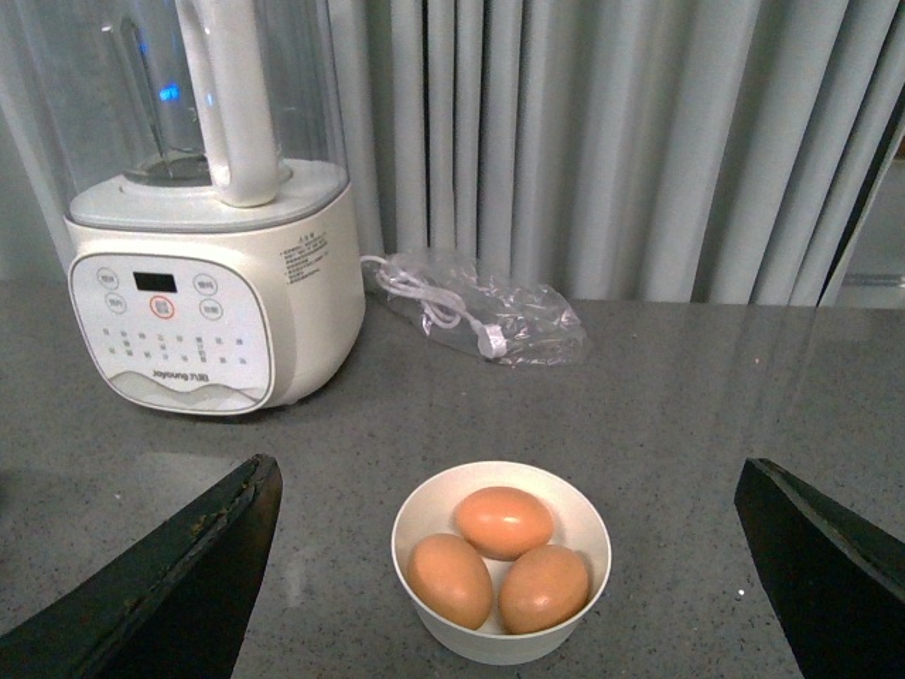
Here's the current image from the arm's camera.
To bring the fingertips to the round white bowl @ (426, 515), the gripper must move 25 mm to the left, 185 mm down and 165 mm forward.
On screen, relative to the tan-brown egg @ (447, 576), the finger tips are higher.
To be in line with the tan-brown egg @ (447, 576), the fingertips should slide 11 mm to the left.
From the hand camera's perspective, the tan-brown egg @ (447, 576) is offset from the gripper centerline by 177 mm down.
